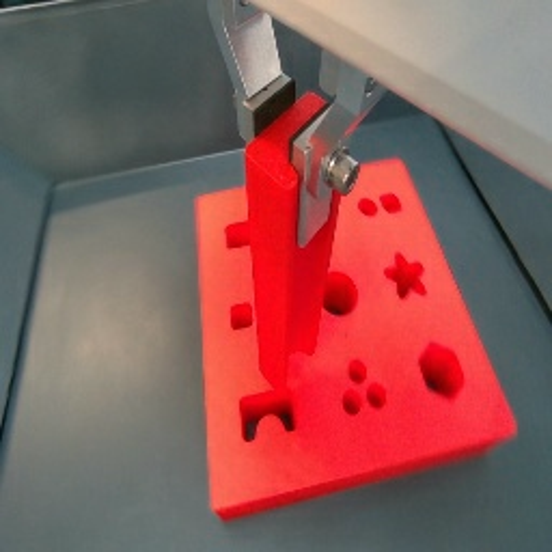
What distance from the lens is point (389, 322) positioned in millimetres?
285

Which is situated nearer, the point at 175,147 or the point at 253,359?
the point at 253,359

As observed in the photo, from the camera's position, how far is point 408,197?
34.6 centimetres

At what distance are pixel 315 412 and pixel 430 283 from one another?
139mm

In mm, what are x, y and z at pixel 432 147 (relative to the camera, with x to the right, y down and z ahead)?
(219, -130, 451)

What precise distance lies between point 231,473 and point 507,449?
236 mm

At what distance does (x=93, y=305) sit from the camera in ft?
1.164

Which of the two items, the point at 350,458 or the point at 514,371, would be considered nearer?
the point at 350,458

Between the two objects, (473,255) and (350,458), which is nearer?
(350,458)

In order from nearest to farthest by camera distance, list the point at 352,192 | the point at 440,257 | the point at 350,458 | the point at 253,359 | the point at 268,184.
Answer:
the point at 268,184 → the point at 350,458 → the point at 253,359 → the point at 440,257 → the point at 352,192

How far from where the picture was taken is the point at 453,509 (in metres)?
0.267

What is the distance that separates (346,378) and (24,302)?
33.2cm

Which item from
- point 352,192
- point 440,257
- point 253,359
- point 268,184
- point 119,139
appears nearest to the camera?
point 268,184

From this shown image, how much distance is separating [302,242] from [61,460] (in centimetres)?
27.6

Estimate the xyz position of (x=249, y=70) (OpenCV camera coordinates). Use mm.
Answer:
(-7, -55, 120)

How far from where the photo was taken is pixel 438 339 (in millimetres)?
277

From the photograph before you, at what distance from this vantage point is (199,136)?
43.8cm

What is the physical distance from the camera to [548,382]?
1.016 ft

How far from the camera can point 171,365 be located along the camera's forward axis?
32.4 cm

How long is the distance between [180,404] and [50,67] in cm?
30.8

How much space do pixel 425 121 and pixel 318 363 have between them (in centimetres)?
34.9

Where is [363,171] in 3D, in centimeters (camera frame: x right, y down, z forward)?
(10.1, -8.5, 36.3)

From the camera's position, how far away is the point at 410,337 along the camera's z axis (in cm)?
27.8
